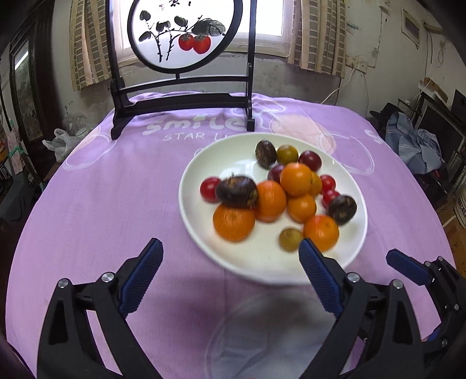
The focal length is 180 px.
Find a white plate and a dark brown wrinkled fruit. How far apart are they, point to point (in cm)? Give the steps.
White plate: at (258, 258), depth ≈ 18.1 cm
Dark brown wrinkled fruit: at (236, 191), depth ≈ 16.8 cm
Gap across the image ≈ 7.5 cm
Depth gap = 18.1 − 16.8 = 1.3 cm
Straight-line distance = √(gap across the image² + depth gap²) = √(7.5² + 1.3²) = 7.6 cm
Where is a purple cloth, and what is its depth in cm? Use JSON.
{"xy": [112, 196], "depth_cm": 24.0}
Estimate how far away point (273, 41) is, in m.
0.71
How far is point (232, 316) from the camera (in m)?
0.15
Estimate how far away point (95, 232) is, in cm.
19.6
